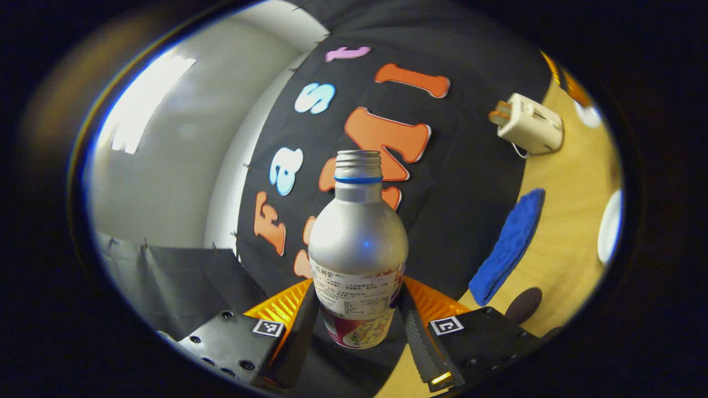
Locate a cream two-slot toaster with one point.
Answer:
(530, 122)

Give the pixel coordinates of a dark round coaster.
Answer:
(522, 304)

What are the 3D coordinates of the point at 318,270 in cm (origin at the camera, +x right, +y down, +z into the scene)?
(-1.8, 4.1, 8.4)

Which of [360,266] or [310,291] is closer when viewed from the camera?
[360,266]

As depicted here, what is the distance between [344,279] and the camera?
0.247ft

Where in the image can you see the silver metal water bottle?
[358, 244]

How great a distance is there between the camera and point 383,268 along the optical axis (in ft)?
0.245

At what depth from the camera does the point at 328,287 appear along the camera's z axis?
0.270 ft

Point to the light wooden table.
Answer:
(569, 187)

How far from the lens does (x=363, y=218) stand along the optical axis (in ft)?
0.266

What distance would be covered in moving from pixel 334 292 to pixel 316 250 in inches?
1.12

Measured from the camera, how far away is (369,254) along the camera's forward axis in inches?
2.91

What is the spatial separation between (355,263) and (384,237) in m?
0.019

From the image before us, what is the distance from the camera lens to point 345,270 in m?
0.074

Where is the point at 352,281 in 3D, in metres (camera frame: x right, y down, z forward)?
(-0.001, 0.043, 0.075)

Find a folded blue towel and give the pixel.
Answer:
(508,246)

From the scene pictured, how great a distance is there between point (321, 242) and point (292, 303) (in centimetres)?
5.1

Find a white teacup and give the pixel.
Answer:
(610,226)

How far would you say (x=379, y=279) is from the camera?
76mm

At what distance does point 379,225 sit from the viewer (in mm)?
81

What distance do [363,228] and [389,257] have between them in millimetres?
20
